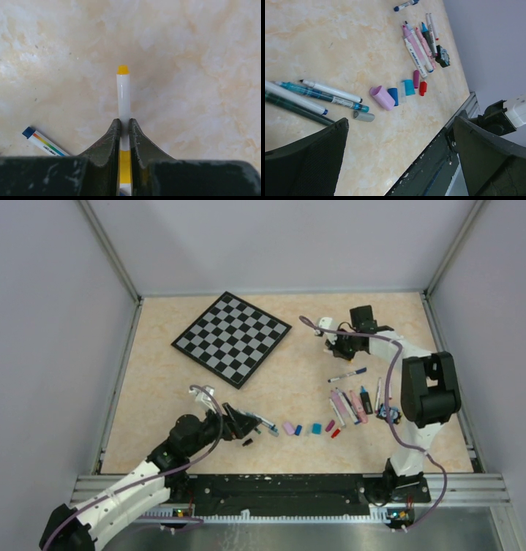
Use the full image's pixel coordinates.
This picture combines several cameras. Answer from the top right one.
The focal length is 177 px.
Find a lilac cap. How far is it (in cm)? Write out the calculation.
Location: (381, 97)
Endpoints: (374, 87), (392, 109)
Span in the image = sqrt((392 - 374)^2 + (109 - 87)^2) = 28 px
Real span: about 4.6 cm
Depth = focal length * real span / span in the image = 177 * 4.6 / 28 = 29.1 cm
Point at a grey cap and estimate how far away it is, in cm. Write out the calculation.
Location: (363, 116)
Endpoints: (353, 114), (374, 119)
Span in the image = sqrt((374 - 353)^2 + (119 - 114)^2) = 22 px
Real span: about 3.2 cm
Depth = focal length * real span / span in the image = 177 * 3.2 / 22 = 25.7 cm
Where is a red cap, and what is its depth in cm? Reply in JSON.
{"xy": [422, 87], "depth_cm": 40.1}
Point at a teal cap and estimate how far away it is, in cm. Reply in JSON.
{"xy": [408, 87], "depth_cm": 35.0}
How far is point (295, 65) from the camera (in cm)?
19.6
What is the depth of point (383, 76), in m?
0.314
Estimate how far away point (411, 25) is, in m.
0.438
